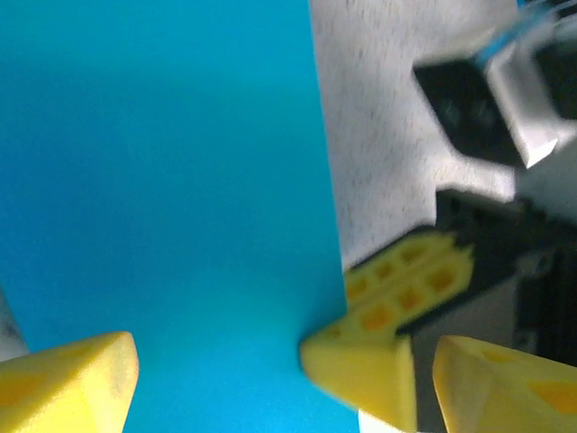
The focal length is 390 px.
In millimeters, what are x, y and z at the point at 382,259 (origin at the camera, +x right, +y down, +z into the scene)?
(35, 16, 147)

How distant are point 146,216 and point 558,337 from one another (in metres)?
0.128

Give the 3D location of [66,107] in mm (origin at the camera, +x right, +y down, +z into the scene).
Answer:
(-56, -27, 95)

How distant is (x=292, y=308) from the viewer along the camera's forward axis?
0.420 ft

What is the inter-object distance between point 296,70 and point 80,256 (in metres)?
0.079

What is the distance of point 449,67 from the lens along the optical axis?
4.56 inches

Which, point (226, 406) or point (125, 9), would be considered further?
point (226, 406)

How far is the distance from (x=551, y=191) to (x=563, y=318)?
0.141ft

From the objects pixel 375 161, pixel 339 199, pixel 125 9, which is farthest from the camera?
pixel 375 161

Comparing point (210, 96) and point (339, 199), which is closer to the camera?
point (210, 96)

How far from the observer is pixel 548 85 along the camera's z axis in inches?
3.95

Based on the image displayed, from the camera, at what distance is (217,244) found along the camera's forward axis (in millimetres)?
115

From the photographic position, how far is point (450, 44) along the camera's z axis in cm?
12.4

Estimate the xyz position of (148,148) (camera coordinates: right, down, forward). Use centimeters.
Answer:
(-3.8, -1.8, 10.3)

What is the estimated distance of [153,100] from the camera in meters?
0.101

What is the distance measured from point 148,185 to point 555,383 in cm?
10.1

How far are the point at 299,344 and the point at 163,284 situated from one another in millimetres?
50

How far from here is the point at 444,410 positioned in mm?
90

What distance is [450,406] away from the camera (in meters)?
0.087

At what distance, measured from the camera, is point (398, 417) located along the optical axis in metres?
0.115

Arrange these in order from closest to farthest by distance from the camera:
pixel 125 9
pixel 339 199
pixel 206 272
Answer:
pixel 125 9 < pixel 206 272 < pixel 339 199

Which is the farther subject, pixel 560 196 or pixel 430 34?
pixel 430 34
